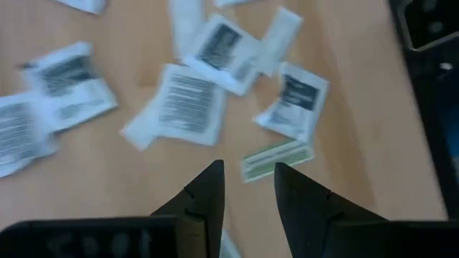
> Quick check: width of the white packet at 222,56? [centimetres] A rough figure will do. Spell it out.
Six centimetres.
> What is the distance between the camera and the white packet at 222,56? [centimetres] A rough figure will do. Spell it out.
Nineteen centimetres.
